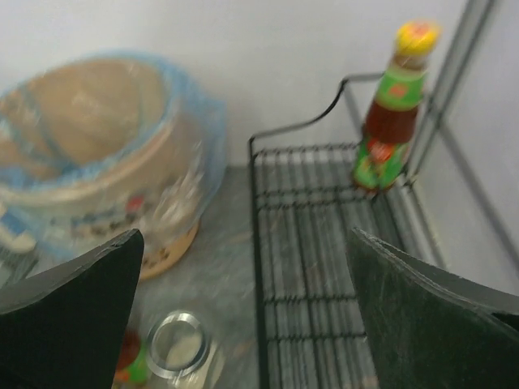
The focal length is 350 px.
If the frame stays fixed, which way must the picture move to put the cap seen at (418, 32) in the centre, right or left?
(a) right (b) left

b

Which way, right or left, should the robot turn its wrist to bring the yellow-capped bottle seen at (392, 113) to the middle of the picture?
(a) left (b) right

b

